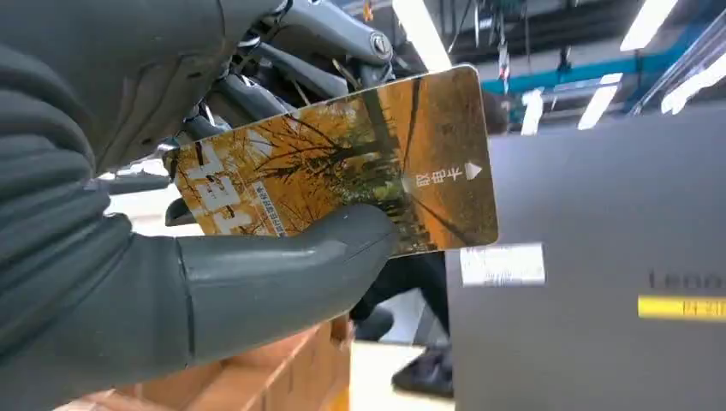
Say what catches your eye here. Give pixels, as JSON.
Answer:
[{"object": "card", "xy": [342, 171]}]

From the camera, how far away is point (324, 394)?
0.888 feet
